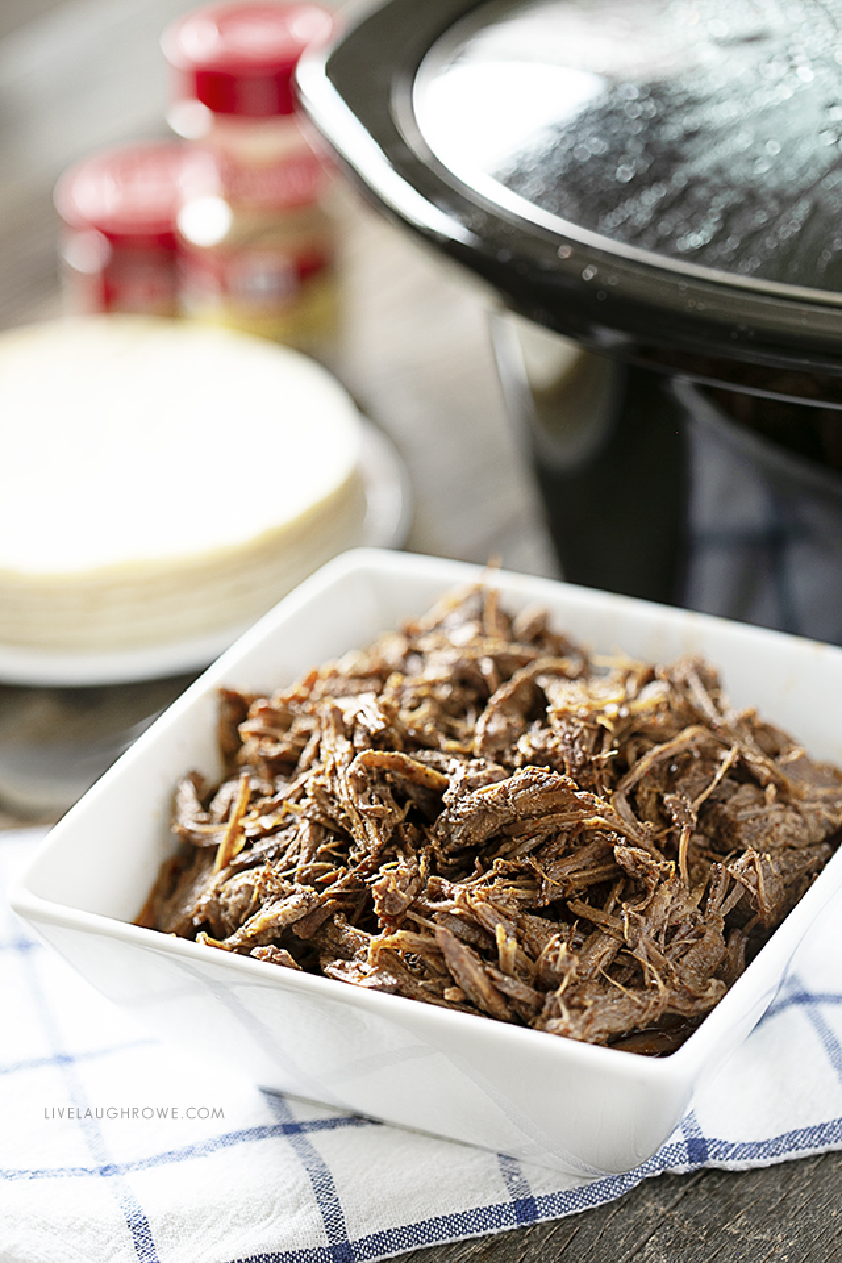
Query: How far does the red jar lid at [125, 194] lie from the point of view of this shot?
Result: 885 mm.
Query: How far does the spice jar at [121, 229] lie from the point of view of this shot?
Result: 870 mm.
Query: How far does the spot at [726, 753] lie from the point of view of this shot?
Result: 606 mm.
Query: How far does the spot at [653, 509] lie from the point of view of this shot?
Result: 685 mm.
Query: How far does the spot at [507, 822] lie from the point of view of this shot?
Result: 581 mm.
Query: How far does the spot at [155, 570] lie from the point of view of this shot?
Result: 722 mm.
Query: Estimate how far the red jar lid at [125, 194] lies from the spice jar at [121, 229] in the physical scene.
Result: 23 mm.
